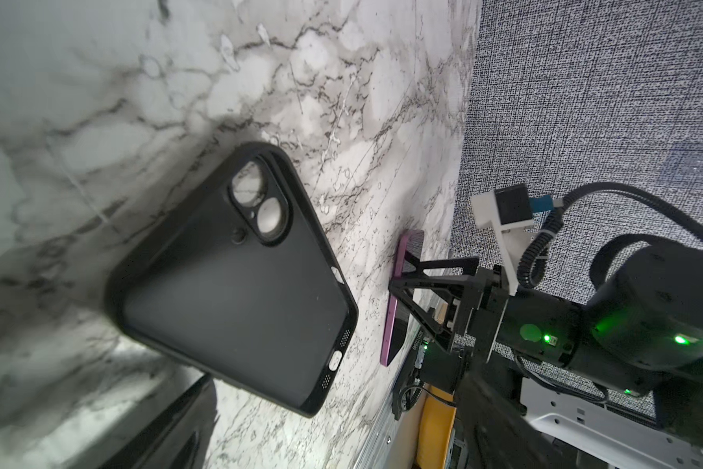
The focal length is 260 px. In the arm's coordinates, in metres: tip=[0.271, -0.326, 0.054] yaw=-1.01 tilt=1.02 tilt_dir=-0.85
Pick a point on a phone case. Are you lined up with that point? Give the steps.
Phone case: pixel (234, 291)
Spot straight below the gripper: (242, 342)
Gap right in the picture ~ -0.002 m
Gap up in the picture ~ 0.025 m
Picture right, in the arm's axes = (cos(yaw), sin(yaw)) = (cos(-1.01), sin(-1.01)) = (0.532, -0.847)
Picture up, in the arm's axes = (-sin(yaw), cos(yaw)) = (0.847, 0.532)
Move = gap right * picture right + gap up * picture up = -0.002 * (0.532, -0.847) + 0.025 * (0.847, 0.532) = (0.020, 0.015) m
New position = tip + move = (0.271, -0.326) + (0.020, 0.015) = (0.291, -0.311) m
Distance to move = sqrt(0.020**2 + 0.015**2) = 0.025 m
Lined up (within 0.02 m)? 0.025 >= 0.02, so no
